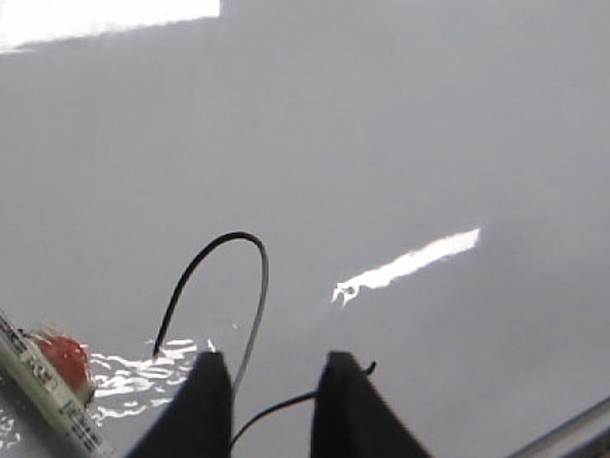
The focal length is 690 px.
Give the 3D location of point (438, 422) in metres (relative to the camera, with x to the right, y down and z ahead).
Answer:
(0.078, 0.114, 0.417)

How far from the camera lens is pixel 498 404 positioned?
1.458 feet

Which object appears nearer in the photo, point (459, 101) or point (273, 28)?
point (273, 28)

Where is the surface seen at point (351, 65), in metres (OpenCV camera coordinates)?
(0.029, -0.102, 0.430)

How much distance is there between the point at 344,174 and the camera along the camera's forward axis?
16.22 inches

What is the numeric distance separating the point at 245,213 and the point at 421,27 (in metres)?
0.19

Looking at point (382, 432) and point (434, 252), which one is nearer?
point (382, 432)

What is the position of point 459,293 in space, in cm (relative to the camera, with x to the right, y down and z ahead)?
(9.8, 4.0, 44.3)

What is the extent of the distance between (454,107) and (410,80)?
1.54 inches

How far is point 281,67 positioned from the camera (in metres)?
0.40

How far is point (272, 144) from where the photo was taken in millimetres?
389

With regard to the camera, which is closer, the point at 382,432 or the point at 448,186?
the point at 382,432

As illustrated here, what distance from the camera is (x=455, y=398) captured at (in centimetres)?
42.6

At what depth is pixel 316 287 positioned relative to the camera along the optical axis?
0.39 meters

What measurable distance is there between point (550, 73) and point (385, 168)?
0.19 metres

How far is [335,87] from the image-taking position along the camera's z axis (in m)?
0.42

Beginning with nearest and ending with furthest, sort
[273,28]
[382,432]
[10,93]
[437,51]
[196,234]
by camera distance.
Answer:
[382,432] → [10,93] → [196,234] → [273,28] → [437,51]

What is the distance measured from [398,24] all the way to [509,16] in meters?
0.11

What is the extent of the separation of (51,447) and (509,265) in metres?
0.31

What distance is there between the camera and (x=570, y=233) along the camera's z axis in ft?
1.68

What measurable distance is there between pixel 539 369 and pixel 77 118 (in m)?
0.33

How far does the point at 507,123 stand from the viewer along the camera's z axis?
495 millimetres

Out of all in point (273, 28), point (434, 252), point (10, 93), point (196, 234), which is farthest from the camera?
point (434, 252)
